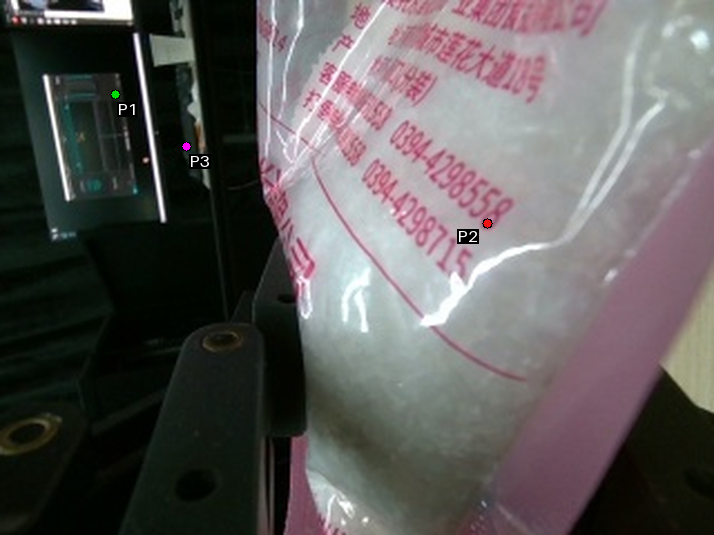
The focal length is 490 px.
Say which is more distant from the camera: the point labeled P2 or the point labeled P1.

The point labeled P1

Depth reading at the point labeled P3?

Approx. 198.9 centimetres

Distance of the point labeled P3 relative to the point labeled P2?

Approx. 211.6 centimetres

